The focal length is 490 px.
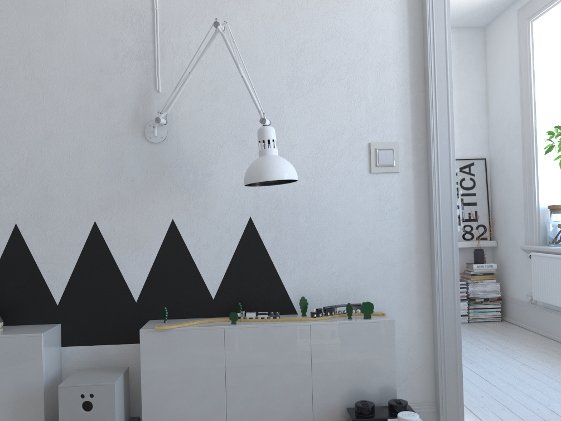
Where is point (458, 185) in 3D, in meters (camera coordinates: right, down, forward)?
(1.79, -0.25, 4.98)

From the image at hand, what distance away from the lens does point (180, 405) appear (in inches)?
72.7

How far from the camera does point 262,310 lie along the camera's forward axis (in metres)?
2.05

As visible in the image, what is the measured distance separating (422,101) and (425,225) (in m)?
0.53

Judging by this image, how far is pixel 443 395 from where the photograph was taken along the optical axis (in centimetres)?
203

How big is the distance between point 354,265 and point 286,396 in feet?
1.94

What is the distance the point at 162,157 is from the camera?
6.69 ft

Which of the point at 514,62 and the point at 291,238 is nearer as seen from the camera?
the point at 291,238

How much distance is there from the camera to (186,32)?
206cm

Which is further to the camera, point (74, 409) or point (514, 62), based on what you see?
point (514, 62)

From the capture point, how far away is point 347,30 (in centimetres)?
210

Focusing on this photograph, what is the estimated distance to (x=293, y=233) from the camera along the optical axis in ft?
6.77

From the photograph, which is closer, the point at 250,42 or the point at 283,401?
the point at 283,401

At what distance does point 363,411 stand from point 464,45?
4335 millimetres

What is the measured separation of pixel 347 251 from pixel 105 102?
46.3 inches

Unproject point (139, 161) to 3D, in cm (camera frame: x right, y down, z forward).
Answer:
(-58, -20, 203)

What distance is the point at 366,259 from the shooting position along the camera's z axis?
2076mm

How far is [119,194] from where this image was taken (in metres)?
2.03

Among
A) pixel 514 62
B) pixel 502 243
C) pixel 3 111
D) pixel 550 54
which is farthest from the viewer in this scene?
pixel 502 243

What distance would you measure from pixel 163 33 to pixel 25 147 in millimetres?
731

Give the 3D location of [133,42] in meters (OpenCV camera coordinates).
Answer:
(-0.61, -0.69, 2.04)

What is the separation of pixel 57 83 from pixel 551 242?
3.79m

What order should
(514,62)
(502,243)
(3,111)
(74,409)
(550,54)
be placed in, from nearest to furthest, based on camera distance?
(74,409) → (3,111) → (550,54) → (514,62) → (502,243)
